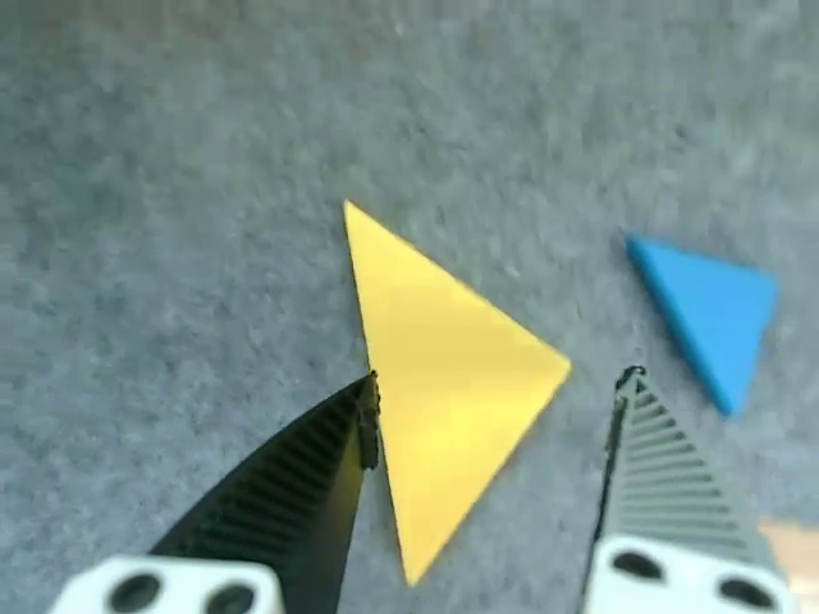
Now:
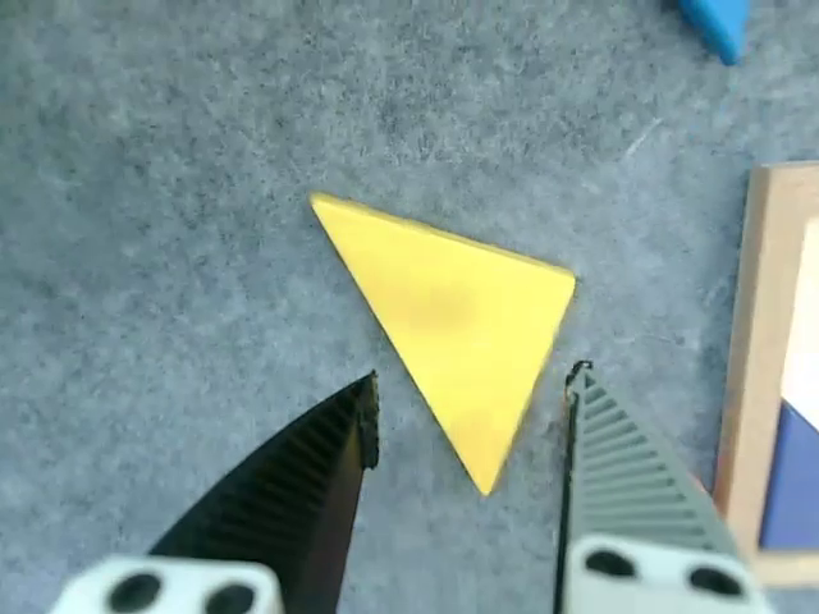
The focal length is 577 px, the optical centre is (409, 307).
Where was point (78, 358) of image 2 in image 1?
[39, 528]
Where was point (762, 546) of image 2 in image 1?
out of view
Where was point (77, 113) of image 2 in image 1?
[133, 305]
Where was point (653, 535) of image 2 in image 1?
on the gripper
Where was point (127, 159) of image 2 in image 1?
[162, 354]
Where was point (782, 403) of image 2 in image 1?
out of view
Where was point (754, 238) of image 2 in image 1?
hidden
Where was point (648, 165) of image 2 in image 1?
hidden
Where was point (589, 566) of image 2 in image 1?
on the gripper
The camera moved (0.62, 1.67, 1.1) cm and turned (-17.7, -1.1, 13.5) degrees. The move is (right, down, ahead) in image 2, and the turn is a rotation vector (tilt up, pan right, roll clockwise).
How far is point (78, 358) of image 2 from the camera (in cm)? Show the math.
In image 1: (39, 528)
Lens distortion: small
With the camera's turn undone = (39, 528) rotated by (17.7, 1.1, -13.5) degrees = (120, 410)
Parallax in y = 410 - 358 = 52 px
Pixels from centre = 410 - 307 = 103 px
Depth = (focal length · move down - pixels from centre · move ahead) / parallax = (577 · 1.67 - 103 · 1.1) / 52 = (963.59 - 113.3) / 52 = 850.29 / 52 = 16.4 cm
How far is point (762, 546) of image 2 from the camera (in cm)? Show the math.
In image 1: out of view, so can't triangulate
Estimated depth ≈ 16.7 cm
